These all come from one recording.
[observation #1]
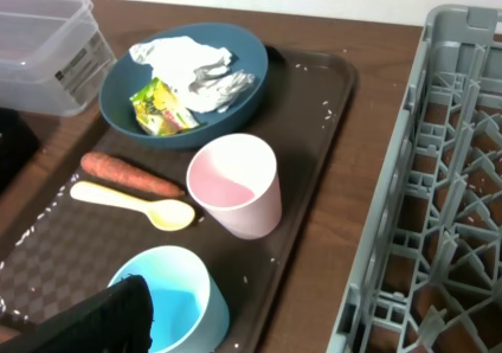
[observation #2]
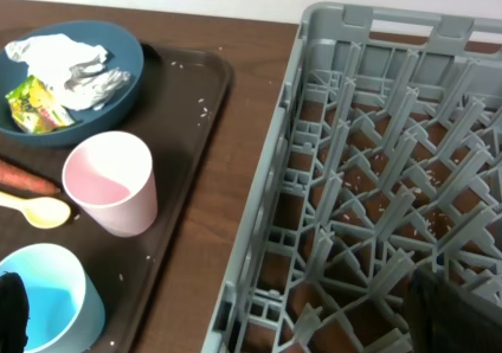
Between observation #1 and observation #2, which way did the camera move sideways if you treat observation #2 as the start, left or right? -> Left.
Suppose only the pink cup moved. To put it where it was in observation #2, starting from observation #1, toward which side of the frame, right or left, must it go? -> Left.
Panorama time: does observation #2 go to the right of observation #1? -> Yes.
